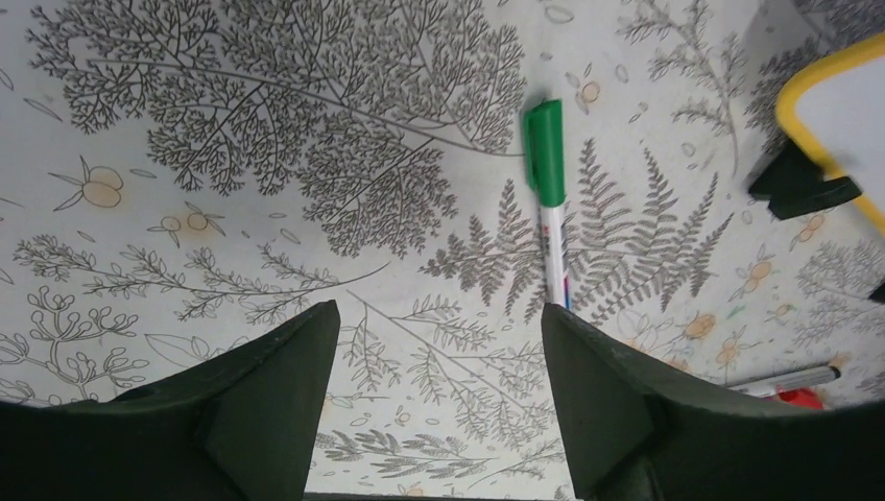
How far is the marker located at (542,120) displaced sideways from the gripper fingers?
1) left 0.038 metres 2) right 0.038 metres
2
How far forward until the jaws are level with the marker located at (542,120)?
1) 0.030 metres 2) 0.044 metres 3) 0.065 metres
3
